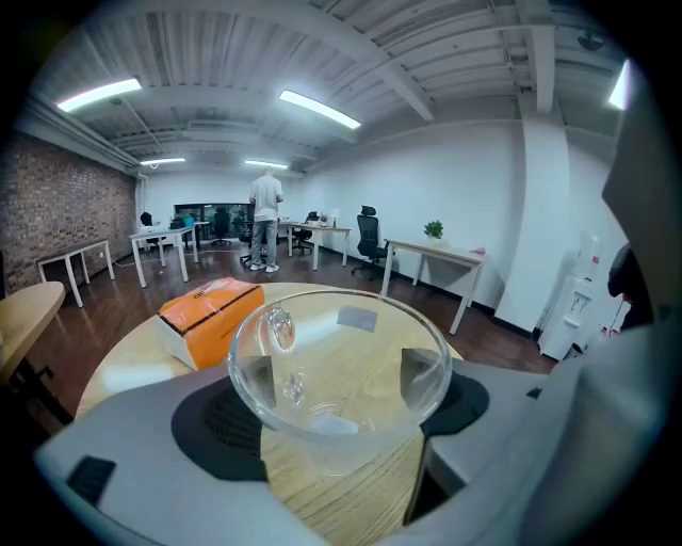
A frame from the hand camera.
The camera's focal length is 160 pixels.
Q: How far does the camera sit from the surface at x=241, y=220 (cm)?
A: 478.8 cm
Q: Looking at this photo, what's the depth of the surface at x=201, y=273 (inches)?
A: 83.8 in
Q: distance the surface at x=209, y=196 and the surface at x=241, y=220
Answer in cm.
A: 128.5 cm
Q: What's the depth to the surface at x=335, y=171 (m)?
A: 3.720 m
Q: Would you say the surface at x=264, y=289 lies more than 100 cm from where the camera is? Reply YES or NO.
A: NO
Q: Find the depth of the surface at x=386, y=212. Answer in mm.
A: 2820 mm
